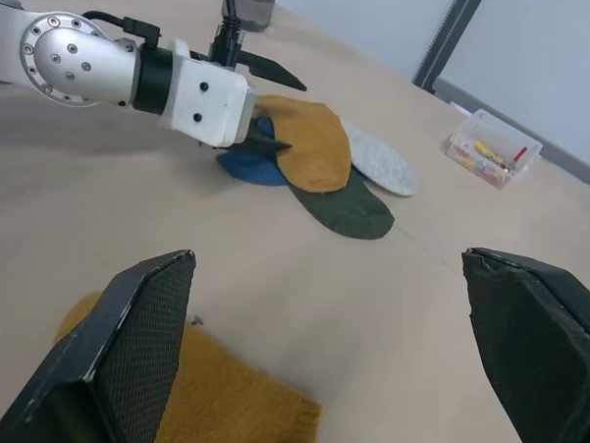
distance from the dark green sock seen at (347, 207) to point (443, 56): 59 centimeters
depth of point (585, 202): 54 centimeters
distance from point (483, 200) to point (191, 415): 40 centimeters
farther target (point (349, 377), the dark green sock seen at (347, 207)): The dark green sock seen at (347, 207)
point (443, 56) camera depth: 78 centimeters
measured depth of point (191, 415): 19 centimeters
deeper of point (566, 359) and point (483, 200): Point (483, 200)
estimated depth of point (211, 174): 34 centimeters
